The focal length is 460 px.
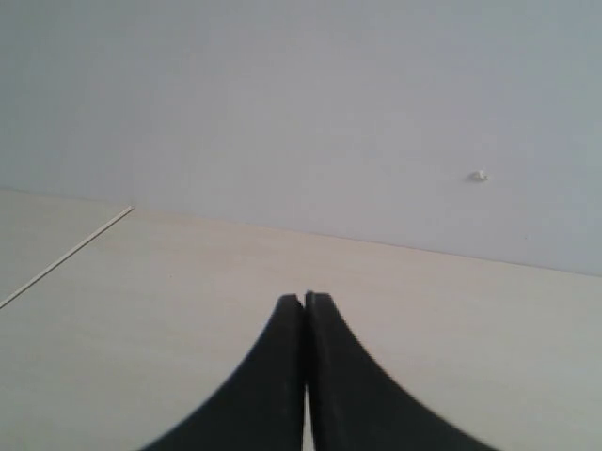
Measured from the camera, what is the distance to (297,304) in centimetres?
10.8

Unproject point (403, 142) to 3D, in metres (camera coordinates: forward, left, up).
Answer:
(0.630, -0.142, 0.085)

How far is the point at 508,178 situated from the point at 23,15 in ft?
2.26

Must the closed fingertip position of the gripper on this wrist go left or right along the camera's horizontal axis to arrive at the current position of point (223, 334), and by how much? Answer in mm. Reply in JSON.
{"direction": "left", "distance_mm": 81}

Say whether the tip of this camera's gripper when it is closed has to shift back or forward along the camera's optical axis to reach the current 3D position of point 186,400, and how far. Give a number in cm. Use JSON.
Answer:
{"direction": "forward", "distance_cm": 27.9}

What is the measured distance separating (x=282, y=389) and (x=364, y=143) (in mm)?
583

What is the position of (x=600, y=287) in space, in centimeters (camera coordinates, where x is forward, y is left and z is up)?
(64.9, -41.8, -11.4)

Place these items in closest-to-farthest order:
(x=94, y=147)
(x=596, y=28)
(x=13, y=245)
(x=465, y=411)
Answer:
1. (x=465, y=411)
2. (x=596, y=28)
3. (x=13, y=245)
4. (x=94, y=147)

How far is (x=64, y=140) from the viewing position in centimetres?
71.2

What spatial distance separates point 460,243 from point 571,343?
20.4cm

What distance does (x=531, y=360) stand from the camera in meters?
0.49

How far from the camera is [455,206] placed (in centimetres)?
66.1

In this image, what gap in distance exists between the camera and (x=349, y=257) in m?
0.66

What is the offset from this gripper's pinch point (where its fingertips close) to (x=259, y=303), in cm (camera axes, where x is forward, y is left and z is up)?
(42.0, 4.8, -8.4)

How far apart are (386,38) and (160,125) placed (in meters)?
0.34

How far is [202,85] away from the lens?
2.091 ft

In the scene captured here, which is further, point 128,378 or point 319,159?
point 319,159

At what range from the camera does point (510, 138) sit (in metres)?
0.60

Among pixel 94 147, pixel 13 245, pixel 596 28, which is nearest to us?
pixel 596 28

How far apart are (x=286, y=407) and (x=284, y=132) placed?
59.4cm

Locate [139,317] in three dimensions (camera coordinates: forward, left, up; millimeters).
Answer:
(500, 171, -121)

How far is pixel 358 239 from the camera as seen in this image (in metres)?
0.71

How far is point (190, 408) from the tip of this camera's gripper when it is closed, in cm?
32.0

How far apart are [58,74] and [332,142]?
1.310ft

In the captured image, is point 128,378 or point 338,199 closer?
point 128,378

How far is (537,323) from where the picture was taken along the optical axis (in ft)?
1.81

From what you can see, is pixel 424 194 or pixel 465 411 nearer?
pixel 465 411
